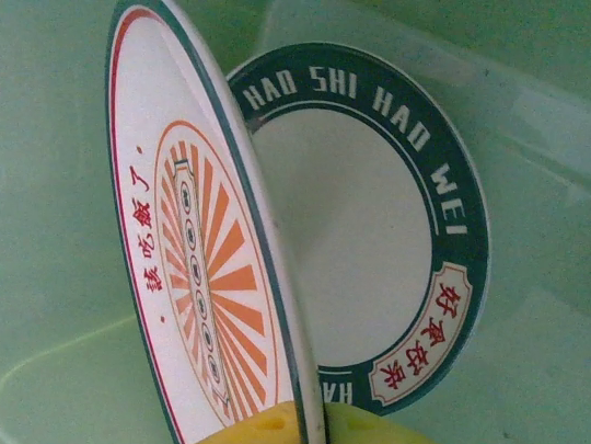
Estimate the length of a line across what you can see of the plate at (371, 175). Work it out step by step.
Real size ≈ 15.6 cm
Edge pixels: (328, 43), (431, 387)
Size in pixels = √((431 − 328)² + (387 − 43)²) = 359 px
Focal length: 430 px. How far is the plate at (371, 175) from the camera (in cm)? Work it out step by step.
Distance = focal length × real size / size in pixels = 430 × 15.6 / 359 = 18.7 cm
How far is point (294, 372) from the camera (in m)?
0.071
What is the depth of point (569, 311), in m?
0.184
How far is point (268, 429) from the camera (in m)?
0.079
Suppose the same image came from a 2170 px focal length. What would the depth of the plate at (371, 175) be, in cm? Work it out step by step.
Distance = focal length × real size / size in pixels = 2170 × 15.6 / 359 = 94.3 cm
